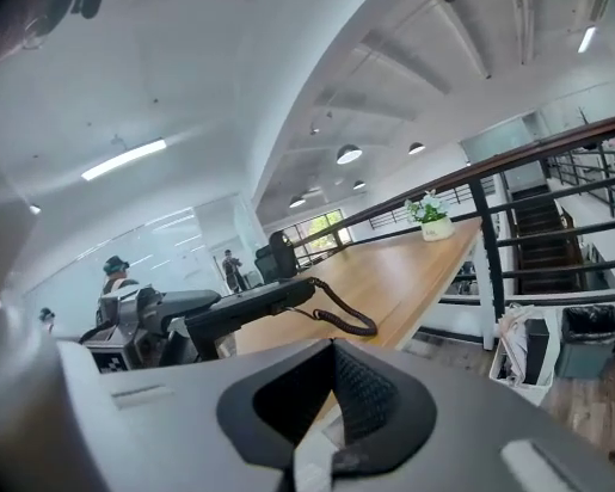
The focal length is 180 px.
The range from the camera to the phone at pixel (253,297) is 0.25 metres.
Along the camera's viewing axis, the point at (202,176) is 3.18 metres out.
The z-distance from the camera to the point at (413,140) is 4.80 metres.
